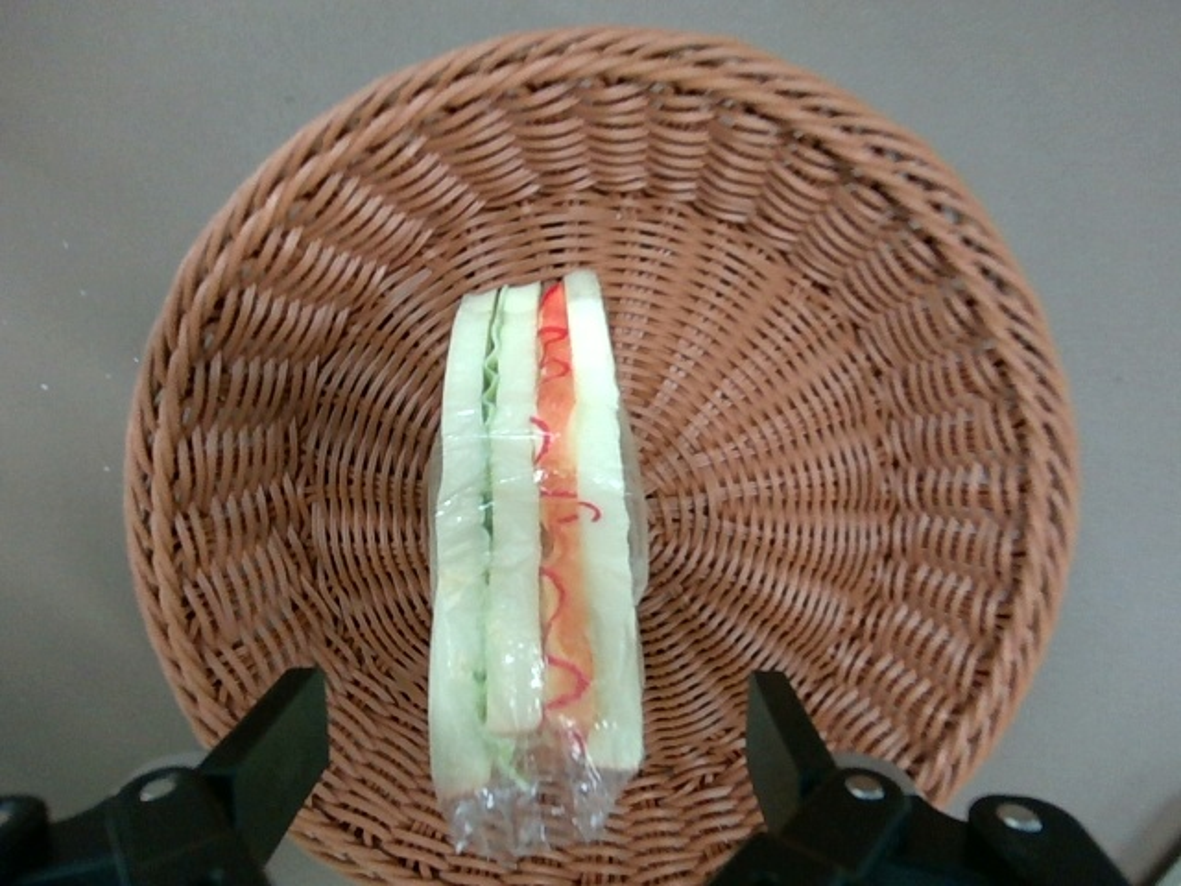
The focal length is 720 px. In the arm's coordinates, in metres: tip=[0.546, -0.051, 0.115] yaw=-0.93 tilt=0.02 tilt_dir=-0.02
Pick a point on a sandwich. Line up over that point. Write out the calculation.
Sandwich: at (536, 574)
Where the gripper would land: (542, 681)
Gap right in the picture ≈ -0.001 m
Gap up in the picture ≈ 0.022 m
Picture right, in the arm's axes = (cos(yaw), sin(yaw)) = (cos(-0.93), sin(-0.93)) = (0.598, -0.802)
Picture up, in the arm's axes = (-sin(yaw), cos(yaw)) = (0.802, 0.598)
Move = gap right · picture right + gap up · picture up = -0.001 · (0.598, -0.802) + 0.022 · (0.802, 0.598) = (0.017, 0.014) m
Target = tip + move = (0.546, -0.051) + (0.017, 0.014) = (0.563, -0.037) m
Length of the move = √(0.017² + 0.014²) = 0.022 m
Lined up to begin with (within 0.02 m)? 0.022 ≥ 0.02, so no
